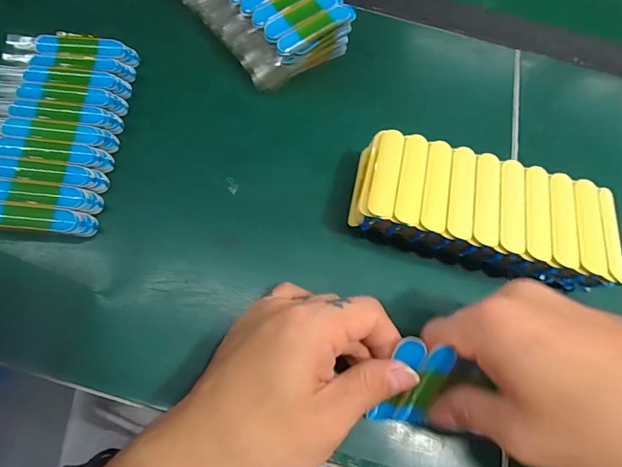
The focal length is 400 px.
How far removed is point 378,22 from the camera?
14.15 inches

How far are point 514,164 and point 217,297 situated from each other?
0.204 meters

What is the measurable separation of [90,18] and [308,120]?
0.656 ft

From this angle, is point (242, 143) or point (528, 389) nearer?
point (528, 389)

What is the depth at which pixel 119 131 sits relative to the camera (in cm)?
27.5

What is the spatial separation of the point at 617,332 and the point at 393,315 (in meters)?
0.115

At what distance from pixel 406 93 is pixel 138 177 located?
22.8cm

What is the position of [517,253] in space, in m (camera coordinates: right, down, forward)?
(0.117, 0.011, 0.242)

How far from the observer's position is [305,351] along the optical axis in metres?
0.182

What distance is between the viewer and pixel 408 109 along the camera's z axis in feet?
1.108

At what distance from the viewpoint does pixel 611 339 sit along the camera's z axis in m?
0.171

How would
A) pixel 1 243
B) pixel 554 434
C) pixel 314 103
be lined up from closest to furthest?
1. pixel 554 434
2. pixel 1 243
3. pixel 314 103

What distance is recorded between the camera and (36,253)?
0.790 ft

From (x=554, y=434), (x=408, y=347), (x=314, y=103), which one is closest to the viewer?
(x=554, y=434)

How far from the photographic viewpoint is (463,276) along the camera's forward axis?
276mm

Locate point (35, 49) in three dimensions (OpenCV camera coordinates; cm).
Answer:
(-20.7, -13.8, 27.7)

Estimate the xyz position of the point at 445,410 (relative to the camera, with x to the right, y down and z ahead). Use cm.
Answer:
(6.8, 9.1, 22.3)

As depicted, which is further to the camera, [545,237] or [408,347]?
[545,237]

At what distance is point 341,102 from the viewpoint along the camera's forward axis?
1.077 feet

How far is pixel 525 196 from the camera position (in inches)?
10.16

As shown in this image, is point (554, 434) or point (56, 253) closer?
point (554, 434)

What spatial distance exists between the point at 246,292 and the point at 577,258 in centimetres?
19.4

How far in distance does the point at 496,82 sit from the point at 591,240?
0.163 m
